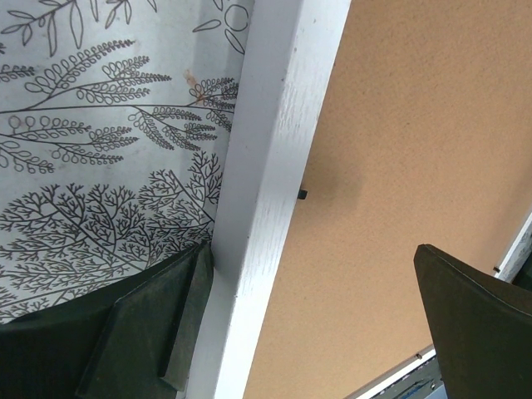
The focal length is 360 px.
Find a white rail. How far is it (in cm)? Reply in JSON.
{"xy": [263, 166], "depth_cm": 11.8}
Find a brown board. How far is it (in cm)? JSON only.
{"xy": [430, 125], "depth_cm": 17.7}
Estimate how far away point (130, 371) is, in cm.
8.4
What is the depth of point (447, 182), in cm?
21.8
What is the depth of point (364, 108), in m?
0.144
